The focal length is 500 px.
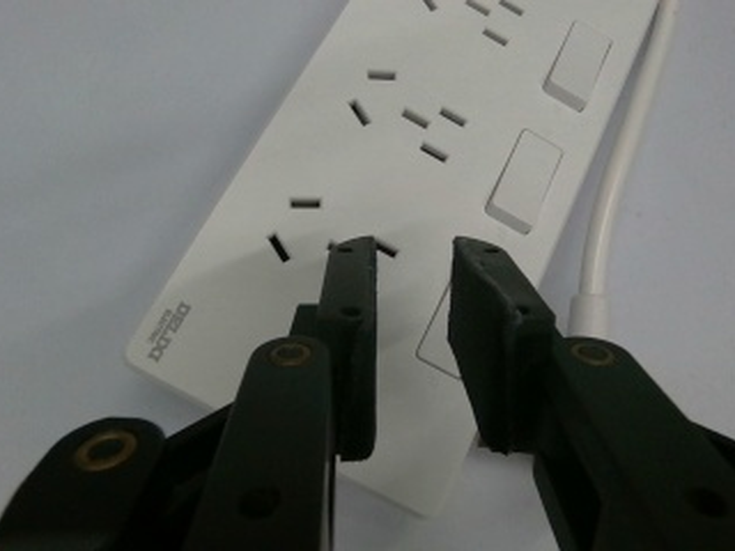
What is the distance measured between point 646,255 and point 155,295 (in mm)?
158

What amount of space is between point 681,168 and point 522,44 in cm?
7.8

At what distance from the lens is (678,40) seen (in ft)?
0.611

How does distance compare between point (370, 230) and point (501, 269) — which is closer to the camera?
point (501, 269)

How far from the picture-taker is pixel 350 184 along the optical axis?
13.3cm

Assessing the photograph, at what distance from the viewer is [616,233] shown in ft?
0.544

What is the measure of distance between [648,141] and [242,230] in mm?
145

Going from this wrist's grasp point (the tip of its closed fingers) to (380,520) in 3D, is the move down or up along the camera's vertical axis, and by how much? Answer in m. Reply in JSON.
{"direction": "down", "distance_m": 0.062}

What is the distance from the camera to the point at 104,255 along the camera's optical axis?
145mm

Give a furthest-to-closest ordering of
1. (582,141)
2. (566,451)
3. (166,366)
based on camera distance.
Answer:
(582,141) > (166,366) > (566,451)

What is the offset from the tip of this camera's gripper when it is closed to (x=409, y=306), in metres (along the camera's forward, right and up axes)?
(0.015, -0.002, 0.000)

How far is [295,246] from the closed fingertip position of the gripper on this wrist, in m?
0.038

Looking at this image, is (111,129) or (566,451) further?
(111,129)

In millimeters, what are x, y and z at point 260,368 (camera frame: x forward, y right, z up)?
(70, -15, -13)

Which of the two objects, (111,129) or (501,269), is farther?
(111,129)

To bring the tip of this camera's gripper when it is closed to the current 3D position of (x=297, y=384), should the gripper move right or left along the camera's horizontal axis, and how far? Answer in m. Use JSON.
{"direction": "left", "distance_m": 0.022}

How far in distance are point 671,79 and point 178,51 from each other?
0.576ft

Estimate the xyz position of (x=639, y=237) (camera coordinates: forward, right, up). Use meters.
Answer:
(0.167, 0.093, 0.013)

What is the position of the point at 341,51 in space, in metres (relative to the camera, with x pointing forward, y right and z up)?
(0.141, -0.007, 0.063)

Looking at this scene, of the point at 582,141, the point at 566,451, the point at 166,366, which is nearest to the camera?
the point at 566,451

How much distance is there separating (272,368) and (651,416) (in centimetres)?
4.9

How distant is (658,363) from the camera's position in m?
0.159

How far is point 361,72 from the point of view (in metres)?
0.140

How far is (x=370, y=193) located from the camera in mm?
133

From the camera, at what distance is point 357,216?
13.2 centimetres

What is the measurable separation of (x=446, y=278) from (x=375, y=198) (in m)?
0.029

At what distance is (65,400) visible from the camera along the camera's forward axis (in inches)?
5.36
